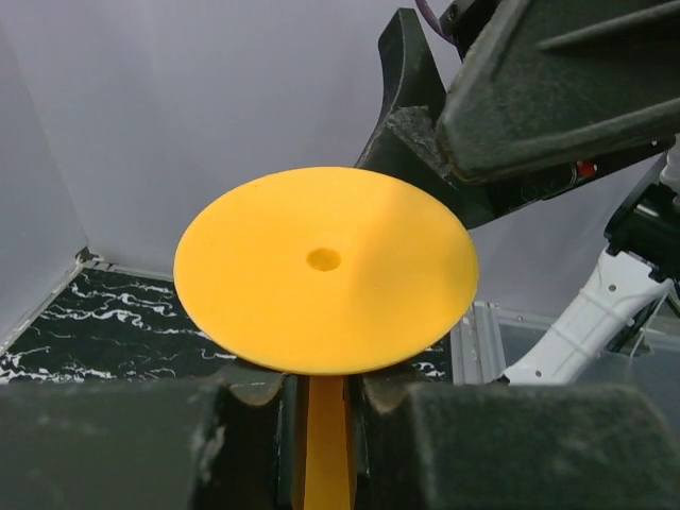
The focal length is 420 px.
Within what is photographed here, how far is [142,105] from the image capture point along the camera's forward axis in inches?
24.59

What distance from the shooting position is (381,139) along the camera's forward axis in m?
0.15

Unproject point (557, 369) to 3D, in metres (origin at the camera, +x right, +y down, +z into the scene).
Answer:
(0.244, 0.121, 0.448)

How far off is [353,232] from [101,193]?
0.79m

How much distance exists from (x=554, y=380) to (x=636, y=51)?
0.44 meters

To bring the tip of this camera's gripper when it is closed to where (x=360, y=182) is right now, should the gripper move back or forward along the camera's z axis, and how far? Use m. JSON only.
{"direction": "back", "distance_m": 0.028}

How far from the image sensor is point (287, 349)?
80 millimetres

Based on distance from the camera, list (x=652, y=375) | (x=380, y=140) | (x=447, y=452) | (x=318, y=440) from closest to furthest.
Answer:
(x=447, y=452) < (x=318, y=440) < (x=380, y=140) < (x=652, y=375)

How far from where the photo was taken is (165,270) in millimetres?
851

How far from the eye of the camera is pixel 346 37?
1.677 feet

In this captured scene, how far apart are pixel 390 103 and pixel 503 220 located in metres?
0.56

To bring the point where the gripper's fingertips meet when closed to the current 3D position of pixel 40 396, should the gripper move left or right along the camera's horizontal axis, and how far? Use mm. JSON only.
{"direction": "left", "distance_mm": 22}

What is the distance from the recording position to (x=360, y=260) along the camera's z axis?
9.8cm

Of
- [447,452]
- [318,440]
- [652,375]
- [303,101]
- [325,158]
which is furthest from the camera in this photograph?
[652,375]

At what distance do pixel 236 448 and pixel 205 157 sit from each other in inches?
26.39

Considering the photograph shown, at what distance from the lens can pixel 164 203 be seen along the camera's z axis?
743 mm

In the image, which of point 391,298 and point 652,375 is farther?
point 652,375

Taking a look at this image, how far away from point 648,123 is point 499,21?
3.5 centimetres

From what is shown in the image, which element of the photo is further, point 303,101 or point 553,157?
point 303,101

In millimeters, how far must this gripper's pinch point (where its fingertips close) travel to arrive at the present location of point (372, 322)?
66

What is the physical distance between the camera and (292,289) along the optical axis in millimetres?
90

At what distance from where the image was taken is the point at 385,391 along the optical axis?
2.86 inches

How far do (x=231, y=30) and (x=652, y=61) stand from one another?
54.7cm

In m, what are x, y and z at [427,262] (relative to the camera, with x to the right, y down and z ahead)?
(0.022, 0.001, 0.097)

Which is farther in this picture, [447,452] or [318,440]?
[318,440]

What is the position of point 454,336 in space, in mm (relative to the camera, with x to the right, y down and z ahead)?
(212, 137, 724)

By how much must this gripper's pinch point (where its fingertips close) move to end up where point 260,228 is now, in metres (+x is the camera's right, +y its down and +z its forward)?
(-0.016, -0.026, -0.044)
